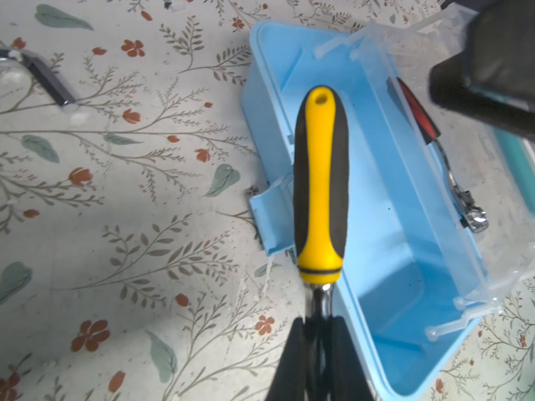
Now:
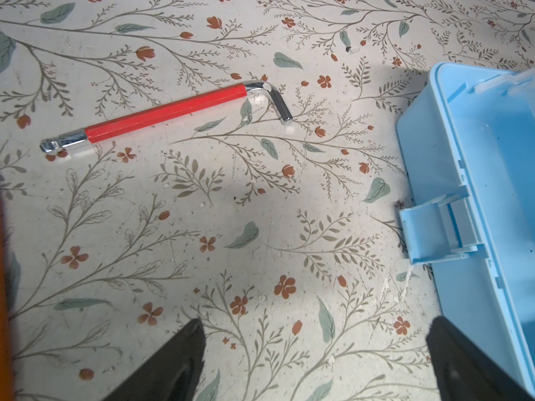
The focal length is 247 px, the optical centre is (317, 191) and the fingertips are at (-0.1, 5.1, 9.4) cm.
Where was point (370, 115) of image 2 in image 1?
[206, 90]
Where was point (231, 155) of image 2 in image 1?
out of view
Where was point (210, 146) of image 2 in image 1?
out of view
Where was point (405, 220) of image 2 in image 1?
[256, 208]
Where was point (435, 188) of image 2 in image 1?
[279, 168]
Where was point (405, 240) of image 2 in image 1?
[259, 230]
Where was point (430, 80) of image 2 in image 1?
[251, 43]
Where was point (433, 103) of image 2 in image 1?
[257, 70]
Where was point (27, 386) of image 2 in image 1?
out of view
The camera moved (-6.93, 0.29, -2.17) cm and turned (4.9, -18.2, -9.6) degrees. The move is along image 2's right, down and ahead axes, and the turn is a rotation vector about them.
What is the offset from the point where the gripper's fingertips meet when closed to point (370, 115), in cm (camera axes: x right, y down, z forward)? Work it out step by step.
Match in image 1: (206, 90)
Lens distortion: small
Without the rotation = (206, 90) rotated by (-4.9, 18.2, 9.6) degrees = (307, 111)
Shift in x = 307 - 370 = -63 px
Pixels from centre = 307 - 317 = -10 px
Depth = (focal length × move right - pixels from centre × move ahead) / shift = (247 × (-6.93) - (-10) × (-2.17)) / (-63) = (-1711.71 - 21.7) / (-63) = -1733.41 / (-63) = 27.5 cm
Right of the camera ≈ 5.9 cm
Down from the camera ≈ -7.9 cm
Offset = (right, down, depth) - fingertips = (5.9, -7.9, 27.5) - (-0.1, 5.1, 9.4) = (6.0, -13.0, 18.1) cm
Between the fingers? no
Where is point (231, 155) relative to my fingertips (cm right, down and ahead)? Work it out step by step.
Match in image 1: out of view, so can't triangulate
Depth ≈ 21.8 cm
Right of the camera ≈ -7.6 cm
Down from the camera ≈ -3.0 cm
Offset = (right, down, depth) - fingertips = (-7.6, -3.0, 21.8) - (-0.1, 5.1, 9.4) = (-7.5, -8.1, 12.4) cm
Between the fingers? no
